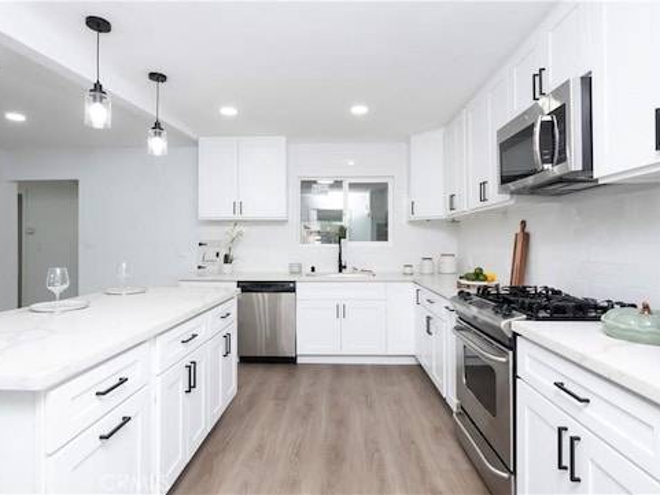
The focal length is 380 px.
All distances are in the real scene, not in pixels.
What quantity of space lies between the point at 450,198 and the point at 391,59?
1570mm

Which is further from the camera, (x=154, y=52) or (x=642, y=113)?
(x=154, y=52)

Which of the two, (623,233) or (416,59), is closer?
(623,233)

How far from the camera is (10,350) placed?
3.72 ft

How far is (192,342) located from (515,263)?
7.30 ft

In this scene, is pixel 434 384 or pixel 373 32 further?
pixel 434 384

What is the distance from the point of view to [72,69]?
2.21 metres

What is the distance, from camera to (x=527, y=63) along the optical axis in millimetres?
2131

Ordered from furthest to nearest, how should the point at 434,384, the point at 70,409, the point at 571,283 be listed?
the point at 434,384
the point at 571,283
the point at 70,409

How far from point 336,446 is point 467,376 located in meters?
0.89

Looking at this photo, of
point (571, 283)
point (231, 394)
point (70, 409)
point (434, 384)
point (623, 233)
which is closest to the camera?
point (70, 409)

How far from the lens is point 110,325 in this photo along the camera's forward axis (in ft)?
4.96

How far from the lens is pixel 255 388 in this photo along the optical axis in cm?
325

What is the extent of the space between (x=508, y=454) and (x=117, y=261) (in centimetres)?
455

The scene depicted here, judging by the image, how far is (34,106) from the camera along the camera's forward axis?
3.18 meters

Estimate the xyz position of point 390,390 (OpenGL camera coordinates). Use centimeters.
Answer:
(51, -122, -325)

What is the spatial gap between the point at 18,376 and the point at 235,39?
194 cm

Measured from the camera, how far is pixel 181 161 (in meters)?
4.54

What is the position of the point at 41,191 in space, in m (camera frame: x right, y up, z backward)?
(-4.75, 0.93, -6.14)

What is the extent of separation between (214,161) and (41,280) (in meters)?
4.32

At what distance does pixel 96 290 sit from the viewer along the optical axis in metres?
4.68

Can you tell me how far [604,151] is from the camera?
1467 mm

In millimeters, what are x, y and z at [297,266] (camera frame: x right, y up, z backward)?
(-376, -216, -4269)
